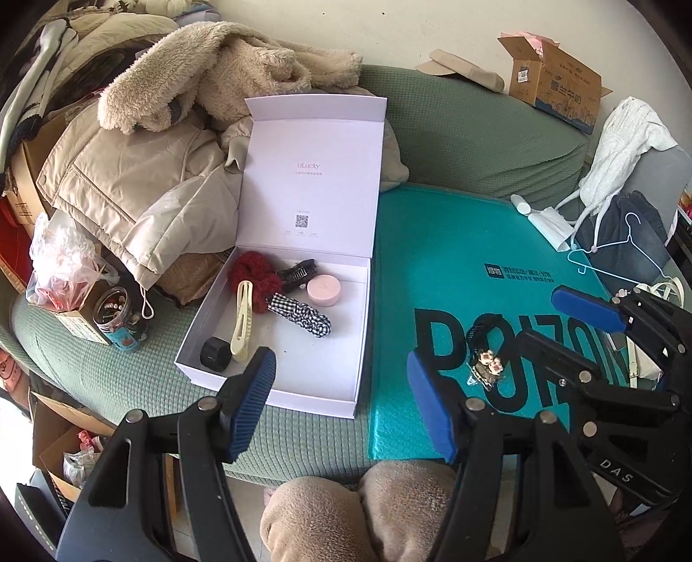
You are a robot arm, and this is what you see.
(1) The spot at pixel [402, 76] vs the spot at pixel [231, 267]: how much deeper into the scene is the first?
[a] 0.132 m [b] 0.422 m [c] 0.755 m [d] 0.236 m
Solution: a
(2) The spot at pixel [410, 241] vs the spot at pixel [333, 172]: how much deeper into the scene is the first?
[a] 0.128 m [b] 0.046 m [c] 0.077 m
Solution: a
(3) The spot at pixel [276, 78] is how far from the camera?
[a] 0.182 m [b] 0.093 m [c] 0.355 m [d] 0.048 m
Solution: c
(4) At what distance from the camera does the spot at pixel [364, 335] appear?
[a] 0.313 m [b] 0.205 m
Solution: a
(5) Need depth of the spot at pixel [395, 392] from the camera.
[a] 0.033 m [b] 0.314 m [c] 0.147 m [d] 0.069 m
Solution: b
